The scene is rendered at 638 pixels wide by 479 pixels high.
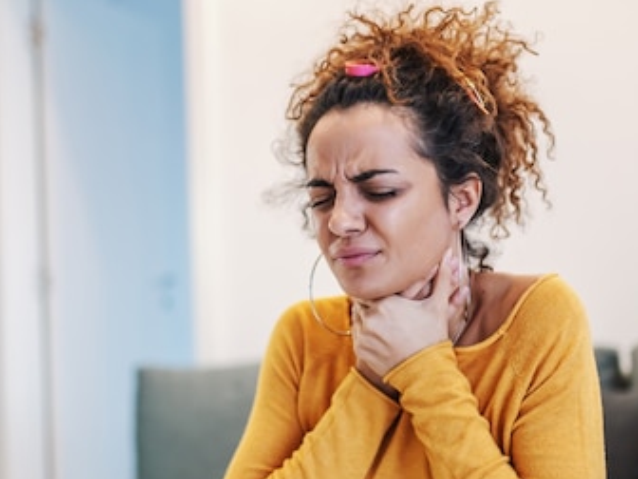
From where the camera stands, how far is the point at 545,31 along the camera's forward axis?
2973 millimetres

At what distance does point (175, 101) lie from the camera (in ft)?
16.0

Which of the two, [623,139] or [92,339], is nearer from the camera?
[623,139]

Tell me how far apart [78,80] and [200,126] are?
0.96m

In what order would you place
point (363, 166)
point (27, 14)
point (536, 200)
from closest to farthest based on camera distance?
point (363, 166), point (536, 200), point (27, 14)

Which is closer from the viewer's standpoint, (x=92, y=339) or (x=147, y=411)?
(x=147, y=411)

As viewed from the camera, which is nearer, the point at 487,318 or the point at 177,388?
the point at 487,318

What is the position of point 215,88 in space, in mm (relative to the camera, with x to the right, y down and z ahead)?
(-346, -504, 3529)

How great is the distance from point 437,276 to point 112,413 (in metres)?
3.42

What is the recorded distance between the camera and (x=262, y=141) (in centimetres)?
345

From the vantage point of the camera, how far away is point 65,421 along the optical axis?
13.6ft

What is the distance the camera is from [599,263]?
9.52 ft

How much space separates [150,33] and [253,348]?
6.00 ft

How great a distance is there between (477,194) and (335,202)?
0.17 m

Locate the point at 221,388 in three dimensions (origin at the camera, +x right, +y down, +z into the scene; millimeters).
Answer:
(-279, 426, 2978)

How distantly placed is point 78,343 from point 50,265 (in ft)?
1.12

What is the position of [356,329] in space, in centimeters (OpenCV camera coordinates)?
(4, 10, 115)

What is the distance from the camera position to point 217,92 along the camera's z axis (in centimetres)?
353

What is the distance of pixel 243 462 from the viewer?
4.03 ft

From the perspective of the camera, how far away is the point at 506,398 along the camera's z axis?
1.13 metres

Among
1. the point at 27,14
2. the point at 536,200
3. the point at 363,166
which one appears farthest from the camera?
the point at 27,14

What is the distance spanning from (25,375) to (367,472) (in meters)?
3.13

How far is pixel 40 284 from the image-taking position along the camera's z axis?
414cm
